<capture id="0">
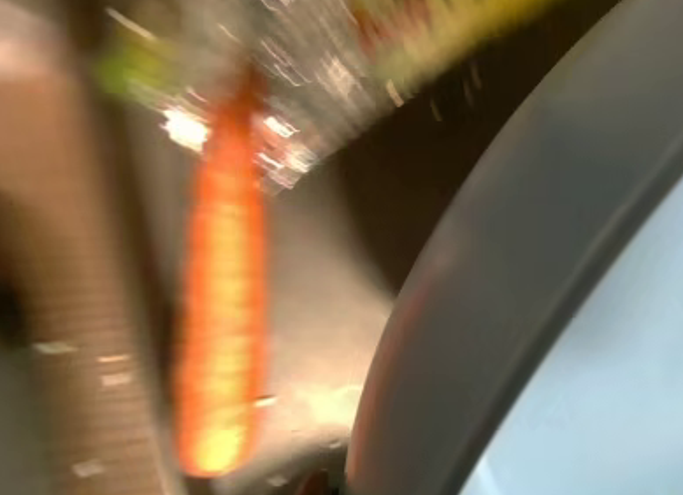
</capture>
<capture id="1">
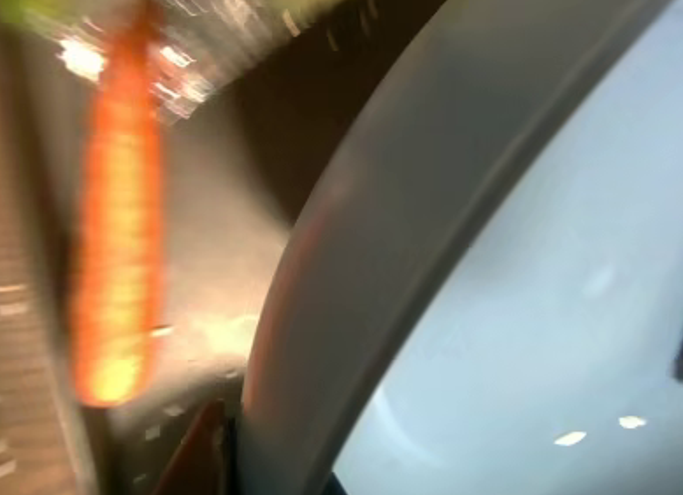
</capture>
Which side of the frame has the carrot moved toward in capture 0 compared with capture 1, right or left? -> Right
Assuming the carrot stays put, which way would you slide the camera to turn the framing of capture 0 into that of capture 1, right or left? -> Right
